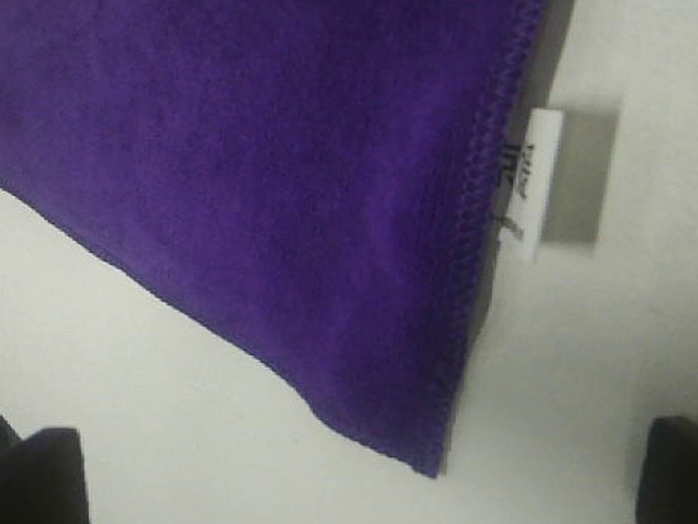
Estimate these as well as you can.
(1) Which way is the small white tag near (533, 179) from the fingertips, left or right, and how far? Answer in meters. Leave out the unit. Use signs: + is right.
Solution: 0.030
(2) need the TCP aimed at the small white tag near (533, 179), camera frame up or down?
Solution: up
